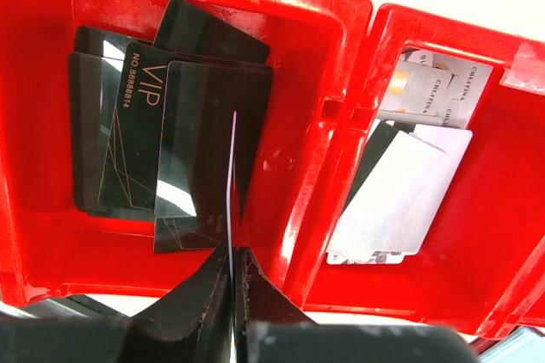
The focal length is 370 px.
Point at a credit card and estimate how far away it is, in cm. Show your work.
Pixel: (193, 33)
Opposite edges: (161, 20), (268, 55)
Size in pixels = sqrt((268 - 161)^2 + (55 - 20)^2) = 113 px
True size ≈ 5.3 cm
Depth = focal length * true size / size in pixels = 370 * 5.3 / 113 = 17.4 cm
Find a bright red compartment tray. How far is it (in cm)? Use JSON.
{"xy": [510, 267], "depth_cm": 18.3}
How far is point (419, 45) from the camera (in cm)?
11.5
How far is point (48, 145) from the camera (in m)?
0.17
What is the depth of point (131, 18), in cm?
17.2
